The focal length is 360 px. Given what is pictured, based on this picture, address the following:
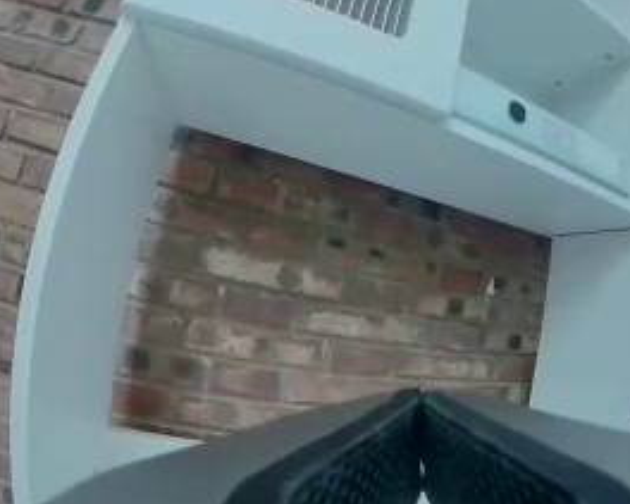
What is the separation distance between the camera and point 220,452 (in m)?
0.081

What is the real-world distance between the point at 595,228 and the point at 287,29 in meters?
0.571

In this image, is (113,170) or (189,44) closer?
(189,44)

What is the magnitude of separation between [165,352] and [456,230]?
56.4cm

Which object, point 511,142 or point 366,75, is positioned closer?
point 366,75

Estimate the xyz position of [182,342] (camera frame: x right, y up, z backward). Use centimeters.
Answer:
(-21.2, -14.4, -58.6)

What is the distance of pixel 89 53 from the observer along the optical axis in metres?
0.556

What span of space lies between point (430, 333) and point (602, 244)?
36.0cm

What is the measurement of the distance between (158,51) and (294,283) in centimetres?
40.2

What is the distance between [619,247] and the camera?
1.511 ft

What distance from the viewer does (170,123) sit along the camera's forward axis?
49.0 cm

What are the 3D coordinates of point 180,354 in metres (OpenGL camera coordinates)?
(-0.217, -0.163, -0.584)

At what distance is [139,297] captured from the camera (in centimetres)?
57.4

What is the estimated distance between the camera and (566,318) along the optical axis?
0.554m

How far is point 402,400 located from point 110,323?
45.6 cm

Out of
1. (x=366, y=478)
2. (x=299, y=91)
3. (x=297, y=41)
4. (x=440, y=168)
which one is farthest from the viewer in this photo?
(x=440, y=168)

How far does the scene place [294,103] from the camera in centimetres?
36.7

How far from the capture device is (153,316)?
57.8 cm

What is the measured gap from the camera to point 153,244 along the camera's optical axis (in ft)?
1.897

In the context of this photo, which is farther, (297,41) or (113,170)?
(113,170)

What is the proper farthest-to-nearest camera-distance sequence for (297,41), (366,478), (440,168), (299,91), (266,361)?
(266,361), (440,168), (299,91), (297,41), (366,478)

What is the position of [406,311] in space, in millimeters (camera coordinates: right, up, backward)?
(166, -114, -657)

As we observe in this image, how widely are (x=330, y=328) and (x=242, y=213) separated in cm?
24.2
